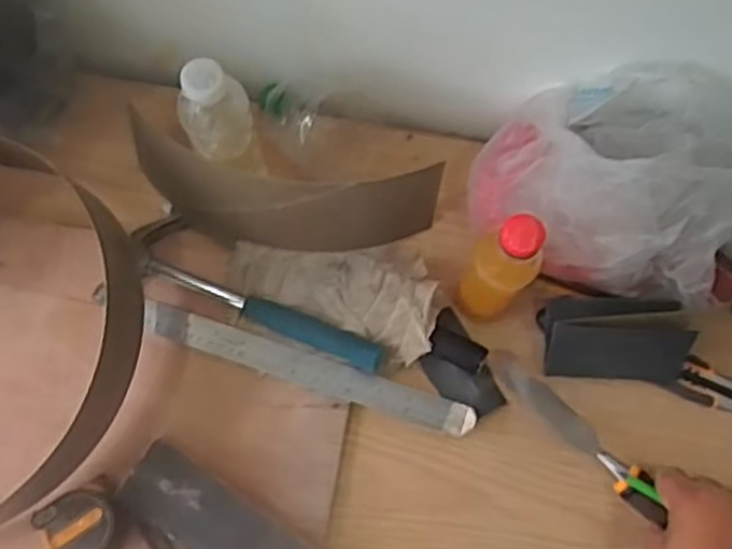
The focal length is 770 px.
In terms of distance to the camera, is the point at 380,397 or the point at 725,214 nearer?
the point at 725,214

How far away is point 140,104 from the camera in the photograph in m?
0.714

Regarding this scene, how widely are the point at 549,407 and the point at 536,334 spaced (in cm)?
6.6

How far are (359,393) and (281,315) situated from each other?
0.316 ft

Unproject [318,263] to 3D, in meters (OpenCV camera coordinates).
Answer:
(-0.042, -0.010, 0.679)

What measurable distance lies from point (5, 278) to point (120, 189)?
0.422 ft

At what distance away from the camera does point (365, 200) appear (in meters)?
0.643

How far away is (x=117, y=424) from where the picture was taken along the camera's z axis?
0.642m

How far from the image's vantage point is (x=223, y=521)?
0.608 meters

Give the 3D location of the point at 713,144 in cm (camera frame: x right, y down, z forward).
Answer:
(28.9, -10.8, 63.9)

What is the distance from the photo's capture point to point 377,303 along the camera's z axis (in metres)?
0.659

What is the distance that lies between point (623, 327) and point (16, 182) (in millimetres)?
567

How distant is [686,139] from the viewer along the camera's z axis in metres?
0.584

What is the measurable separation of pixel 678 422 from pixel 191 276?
449mm

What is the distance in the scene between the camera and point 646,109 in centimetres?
64.8

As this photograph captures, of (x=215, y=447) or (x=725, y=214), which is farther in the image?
(x=215, y=447)

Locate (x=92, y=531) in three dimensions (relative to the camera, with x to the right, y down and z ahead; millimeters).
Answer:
(-212, 198, 592)

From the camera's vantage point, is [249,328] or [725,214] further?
[249,328]

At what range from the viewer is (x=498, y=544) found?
0.632 meters

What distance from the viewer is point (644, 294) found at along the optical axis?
2.174ft

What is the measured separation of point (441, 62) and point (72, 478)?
475 mm
